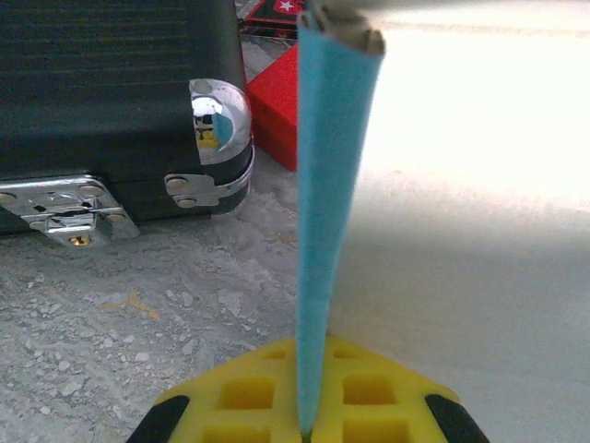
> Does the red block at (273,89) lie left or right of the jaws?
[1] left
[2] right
[1] left
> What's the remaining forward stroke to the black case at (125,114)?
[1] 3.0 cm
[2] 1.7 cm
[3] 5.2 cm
[2] 1.7 cm
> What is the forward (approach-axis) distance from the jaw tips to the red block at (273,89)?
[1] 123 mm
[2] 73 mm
[2] 73 mm
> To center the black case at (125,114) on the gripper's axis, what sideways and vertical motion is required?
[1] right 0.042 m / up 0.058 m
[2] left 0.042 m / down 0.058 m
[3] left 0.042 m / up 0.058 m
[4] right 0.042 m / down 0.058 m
[3] left 0.042 m / up 0.058 m
